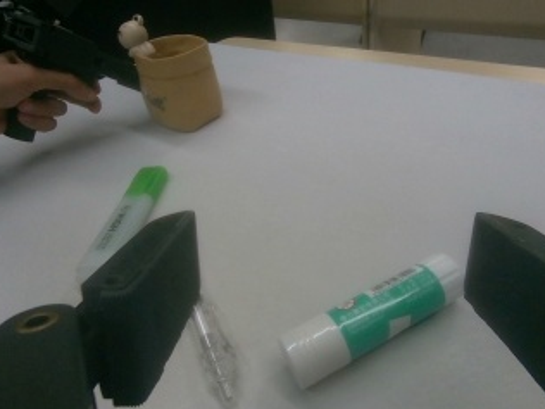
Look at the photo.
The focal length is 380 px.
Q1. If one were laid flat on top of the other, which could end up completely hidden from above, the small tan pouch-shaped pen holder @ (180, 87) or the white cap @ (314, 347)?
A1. the white cap

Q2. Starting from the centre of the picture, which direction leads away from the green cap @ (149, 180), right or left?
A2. right

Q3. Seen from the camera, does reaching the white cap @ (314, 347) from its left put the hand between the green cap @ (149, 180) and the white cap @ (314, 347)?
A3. yes

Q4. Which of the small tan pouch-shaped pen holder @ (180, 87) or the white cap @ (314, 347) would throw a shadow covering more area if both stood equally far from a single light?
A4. the small tan pouch-shaped pen holder

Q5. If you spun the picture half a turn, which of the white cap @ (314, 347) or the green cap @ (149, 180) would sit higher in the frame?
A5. the white cap

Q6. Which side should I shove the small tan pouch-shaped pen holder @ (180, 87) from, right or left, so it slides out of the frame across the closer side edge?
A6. right

